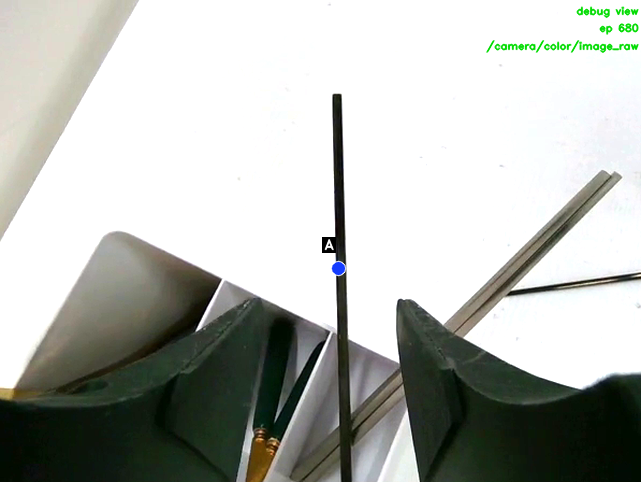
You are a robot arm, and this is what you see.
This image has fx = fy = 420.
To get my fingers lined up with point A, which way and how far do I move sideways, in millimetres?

4 mm to the right

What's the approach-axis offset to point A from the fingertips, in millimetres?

about 99 mm

